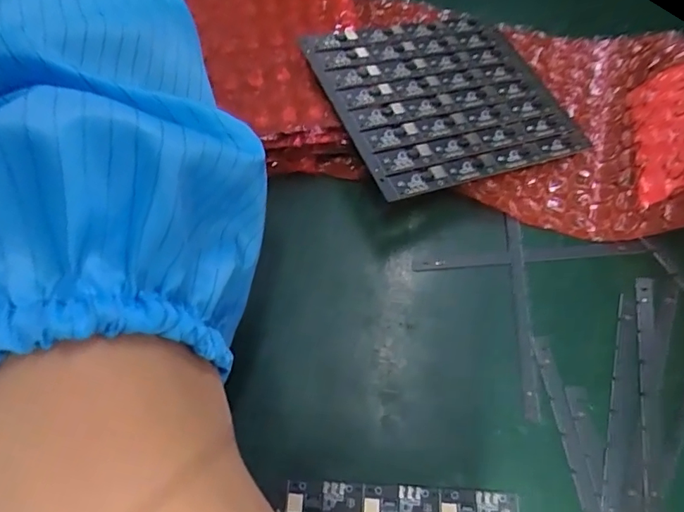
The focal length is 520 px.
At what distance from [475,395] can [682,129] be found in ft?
0.443

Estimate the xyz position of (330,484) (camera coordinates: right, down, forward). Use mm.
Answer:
(-4, 76, 174)

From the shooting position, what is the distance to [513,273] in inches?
8.18

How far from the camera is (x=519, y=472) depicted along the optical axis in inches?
6.87

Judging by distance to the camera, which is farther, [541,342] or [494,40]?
[494,40]

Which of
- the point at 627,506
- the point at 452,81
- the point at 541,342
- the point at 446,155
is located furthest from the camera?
the point at 452,81

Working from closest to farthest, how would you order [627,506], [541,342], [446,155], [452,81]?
[627,506], [541,342], [446,155], [452,81]

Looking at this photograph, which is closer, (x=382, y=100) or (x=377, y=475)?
(x=377, y=475)

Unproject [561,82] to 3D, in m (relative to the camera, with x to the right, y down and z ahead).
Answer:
(0.108, -0.085, 0.257)

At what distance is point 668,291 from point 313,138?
0.508 ft

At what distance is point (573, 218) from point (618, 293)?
36mm

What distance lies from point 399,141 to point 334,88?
3.7 centimetres

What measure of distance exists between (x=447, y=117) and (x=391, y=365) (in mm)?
111

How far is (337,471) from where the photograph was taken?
0.576 ft

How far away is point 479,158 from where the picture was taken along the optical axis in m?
0.220

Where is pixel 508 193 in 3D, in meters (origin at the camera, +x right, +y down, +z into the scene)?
(0.071, -0.027, 0.221)

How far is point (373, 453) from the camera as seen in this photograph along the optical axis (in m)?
0.179

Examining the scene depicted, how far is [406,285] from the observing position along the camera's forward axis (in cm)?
20.8

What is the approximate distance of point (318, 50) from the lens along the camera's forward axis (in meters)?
0.235

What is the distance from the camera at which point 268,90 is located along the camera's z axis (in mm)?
239

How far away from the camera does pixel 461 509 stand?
17.0cm

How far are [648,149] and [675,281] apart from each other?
5.6 cm

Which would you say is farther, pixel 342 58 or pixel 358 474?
pixel 342 58
